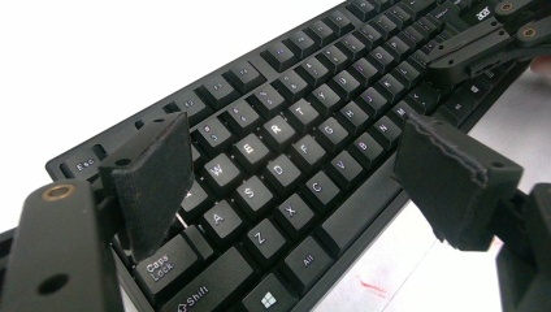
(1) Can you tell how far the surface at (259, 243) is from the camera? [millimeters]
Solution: 124
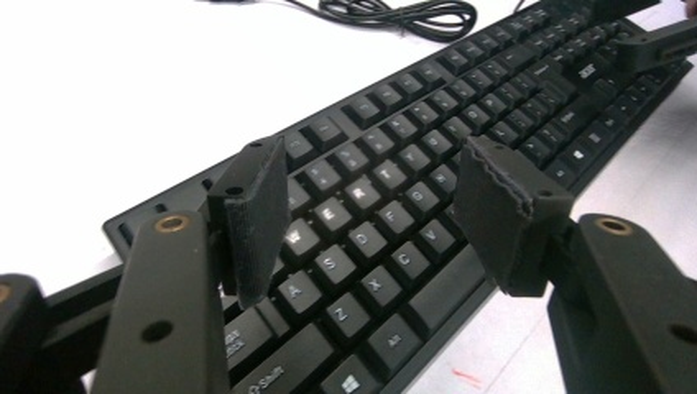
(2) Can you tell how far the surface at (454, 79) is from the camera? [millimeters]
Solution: 230
